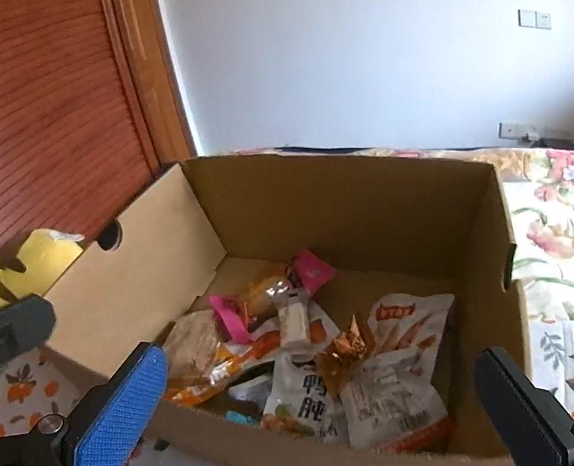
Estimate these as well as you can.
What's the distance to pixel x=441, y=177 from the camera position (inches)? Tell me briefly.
Pixel x=441, y=177 lies at roughly 11.0 inches from the camera.
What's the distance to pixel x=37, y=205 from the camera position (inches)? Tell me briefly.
Pixel x=37, y=205 lies at roughly 29.7 inches from the camera.
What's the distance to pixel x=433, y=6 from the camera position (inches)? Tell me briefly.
Pixel x=433, y=6 lies at roughly 54.9 inches from the camera.
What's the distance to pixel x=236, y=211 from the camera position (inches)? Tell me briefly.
Pixel x=236, y=211 lies at roughly 15.1 inches from the camera.
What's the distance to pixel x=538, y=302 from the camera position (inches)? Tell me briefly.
Pixel x=538, y=302 lies at roughly 22.1 inches from the camera.
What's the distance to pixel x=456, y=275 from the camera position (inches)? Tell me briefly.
Pixel x=456, y=275 lies at roughly 12.5 inches from the camera.
